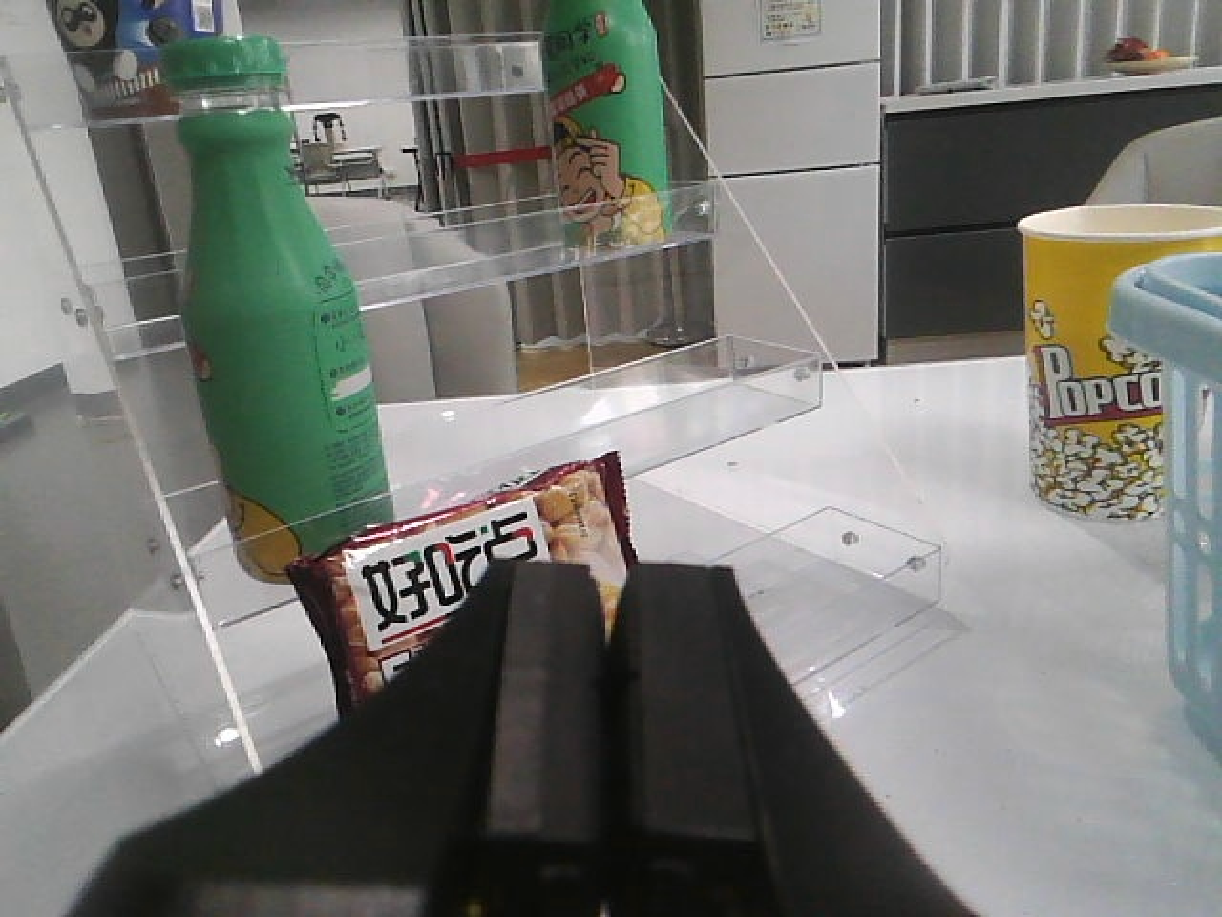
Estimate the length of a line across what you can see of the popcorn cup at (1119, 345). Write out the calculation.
True size ≈ 19.7 cm
Edges: (1119, 205), (1119, 518)
Apparent size = 518 - 205 = 313 px
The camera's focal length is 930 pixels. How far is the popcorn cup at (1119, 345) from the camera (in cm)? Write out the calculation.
Depth = focal length × true size / apparent size = 930 × 19.7 / 313 = 58.5 cm
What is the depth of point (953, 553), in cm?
55.5
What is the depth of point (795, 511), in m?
0.629
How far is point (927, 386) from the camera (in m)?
0.841
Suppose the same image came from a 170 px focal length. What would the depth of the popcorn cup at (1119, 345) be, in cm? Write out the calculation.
Depth = focal length × true size / apparent size = 170 × 19.7 / 313 = 10.7 cm
